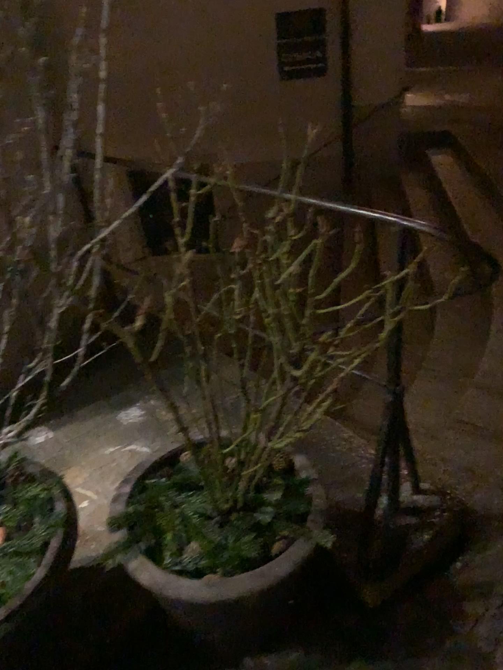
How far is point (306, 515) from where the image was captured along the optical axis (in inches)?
49.2

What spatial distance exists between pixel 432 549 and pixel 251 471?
68cm

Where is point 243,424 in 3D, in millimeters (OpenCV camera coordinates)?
(-14, 202, 1172)

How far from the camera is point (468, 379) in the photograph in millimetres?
2643

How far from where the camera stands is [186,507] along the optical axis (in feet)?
4.14

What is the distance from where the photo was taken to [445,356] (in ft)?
10.2

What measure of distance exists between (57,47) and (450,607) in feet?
5.14

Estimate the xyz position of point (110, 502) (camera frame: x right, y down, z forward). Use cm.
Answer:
(-43, 54, 172)

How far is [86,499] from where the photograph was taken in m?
1.51

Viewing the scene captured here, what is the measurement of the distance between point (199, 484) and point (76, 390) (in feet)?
3.76

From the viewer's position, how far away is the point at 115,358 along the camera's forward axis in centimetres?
248

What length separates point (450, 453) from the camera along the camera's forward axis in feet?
7.25

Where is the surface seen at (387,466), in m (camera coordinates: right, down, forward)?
(0.40, 0.40, 1.62)

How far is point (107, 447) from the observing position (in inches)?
78.6

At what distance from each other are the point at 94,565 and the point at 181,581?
0.75 feet

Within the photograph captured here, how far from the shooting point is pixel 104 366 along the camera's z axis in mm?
2436
